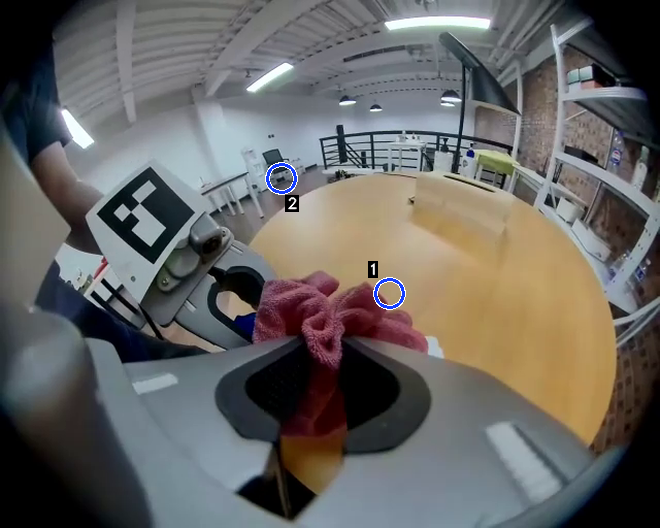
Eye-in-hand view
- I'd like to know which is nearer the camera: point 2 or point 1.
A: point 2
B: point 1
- B
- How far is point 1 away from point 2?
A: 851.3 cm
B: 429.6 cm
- B
